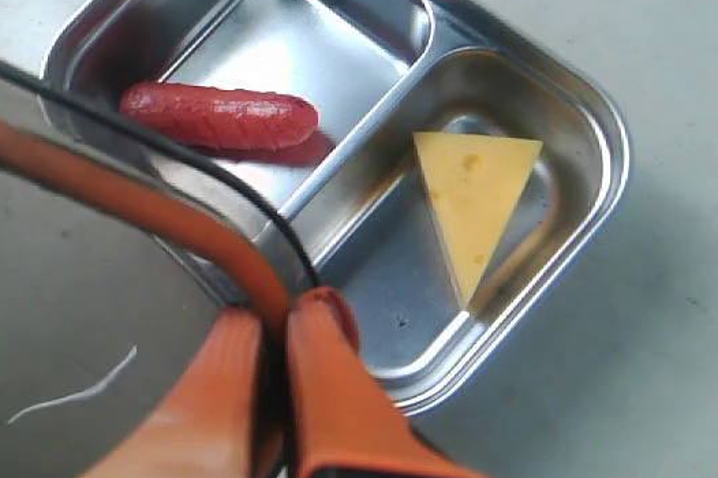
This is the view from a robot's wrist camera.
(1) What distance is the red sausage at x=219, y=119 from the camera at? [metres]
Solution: 0.311 m
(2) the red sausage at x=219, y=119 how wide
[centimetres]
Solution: 2.8 cm
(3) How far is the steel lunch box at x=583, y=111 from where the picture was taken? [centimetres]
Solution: 25.0 cm
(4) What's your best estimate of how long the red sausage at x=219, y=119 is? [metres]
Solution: 0.094 m
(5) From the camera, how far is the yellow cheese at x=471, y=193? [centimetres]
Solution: 27.0 cm
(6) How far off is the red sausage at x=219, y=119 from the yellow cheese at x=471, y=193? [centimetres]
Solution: 11.7 cm
